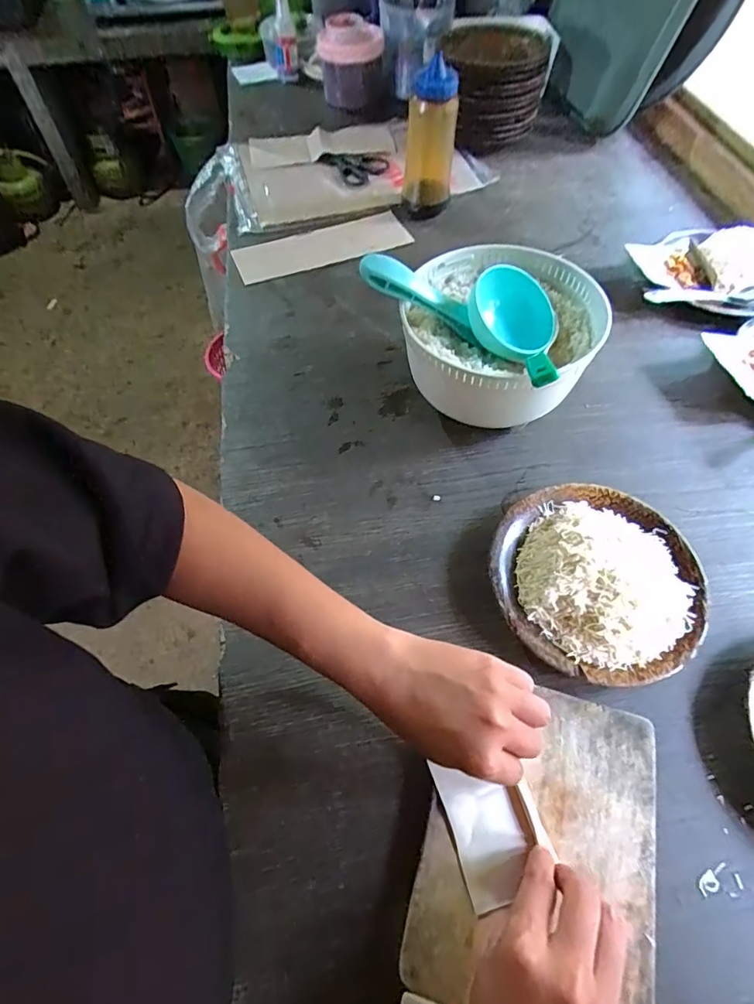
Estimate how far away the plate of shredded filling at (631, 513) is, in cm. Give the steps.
Opposite edges: (491, 585), (708, 585)
Physical span ≈ 19.5 cm
Span in pixels = 708 - 491 = 217 px
Focal length ≈ 490 px
Distance = focal length * physical span / span in pixels = 490 * 19.5 / 217 = 44.0 cm
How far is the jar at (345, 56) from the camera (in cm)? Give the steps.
Opposite edges: (349, 12), (349, 112)
Physical span ≈ 19.5 cm
Span in pixels = 112 - 12 = 100 px
Distance = focal length * physical span / span in pixels = 490 * 19.5 / 100 = 95.5 cm
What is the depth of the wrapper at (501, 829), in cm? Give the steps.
Opposite edges: (429, 760), (478, 917)
Physical span ≈ 11.9 cm
Span in pixels = sqrt((478 - 429)^2 + (917 - 760)^2) = 164 px
Distance = focal length * physical span / span in pixels = 490 * 11.9 / 164 = 35.6 cm
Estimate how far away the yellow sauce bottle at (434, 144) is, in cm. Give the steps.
Opposite edges: (438, 52), (426, 218)
Physical span ≈ 24.5 cm
Span in pixels = sqrt((438 - 426)^2 + (218 - 52)^2) = 166 px
Distance = focal length * physical span / span in pixels = 490 * 24.5 / 166 = 72.3 cm
